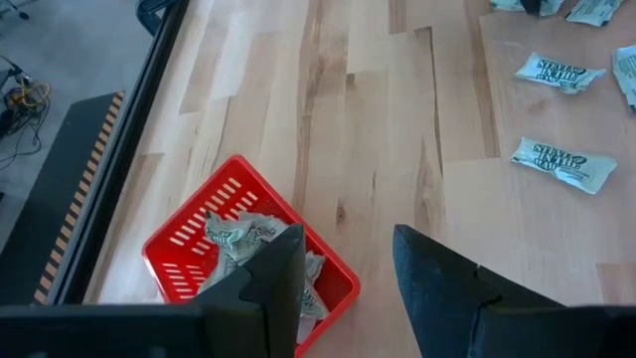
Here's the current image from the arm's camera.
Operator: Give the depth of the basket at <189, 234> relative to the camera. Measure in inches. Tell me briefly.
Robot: Depth: 10.9 inches.
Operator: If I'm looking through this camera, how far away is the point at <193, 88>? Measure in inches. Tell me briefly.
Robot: I'd estimate 16.2 inches.
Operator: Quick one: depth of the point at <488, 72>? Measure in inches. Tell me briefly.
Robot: 11.0 inches.
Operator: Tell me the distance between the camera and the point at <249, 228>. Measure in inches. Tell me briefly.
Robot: Around 10.4 inches.
